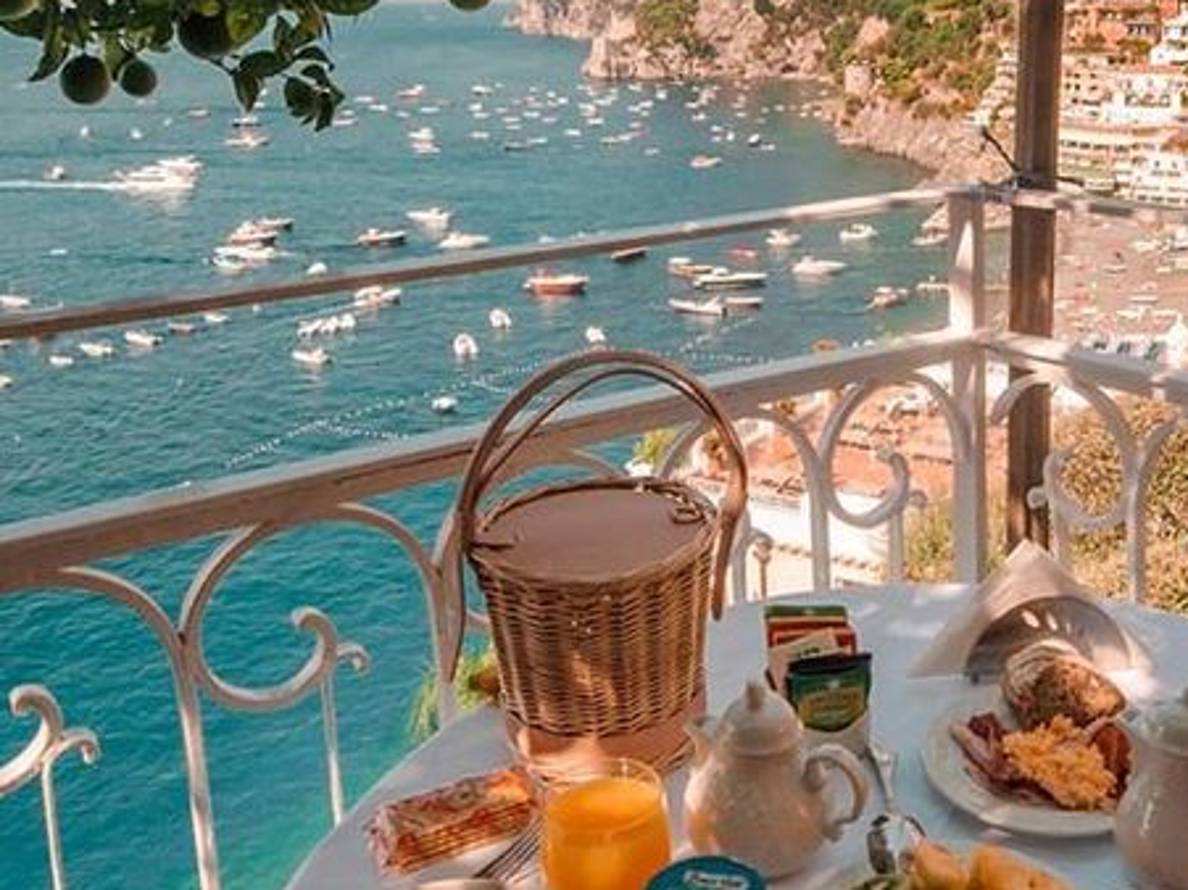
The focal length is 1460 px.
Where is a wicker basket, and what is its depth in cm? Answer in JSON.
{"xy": [599, 580], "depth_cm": 96.4}
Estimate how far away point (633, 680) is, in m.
1.006
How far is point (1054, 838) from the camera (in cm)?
92.5
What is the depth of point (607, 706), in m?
0.999
